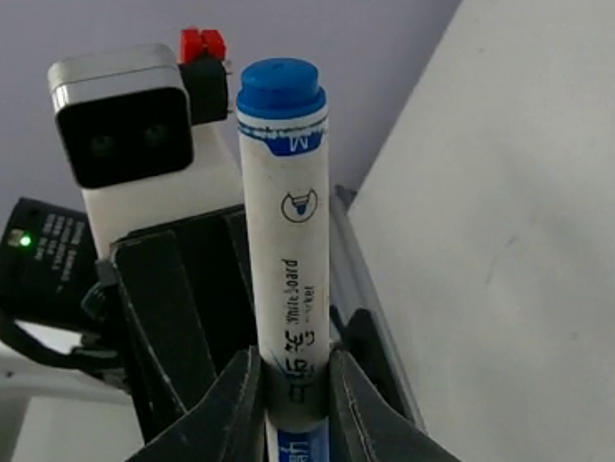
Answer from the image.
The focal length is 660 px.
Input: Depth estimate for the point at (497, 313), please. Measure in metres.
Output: 0.442 m
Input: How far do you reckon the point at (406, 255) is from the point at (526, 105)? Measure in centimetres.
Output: 17.0 cm
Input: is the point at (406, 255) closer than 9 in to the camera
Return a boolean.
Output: false
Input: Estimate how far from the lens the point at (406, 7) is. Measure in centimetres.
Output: 65.3 cm
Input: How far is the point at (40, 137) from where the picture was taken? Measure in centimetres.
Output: 68.0 cm
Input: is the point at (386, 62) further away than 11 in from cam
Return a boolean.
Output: true
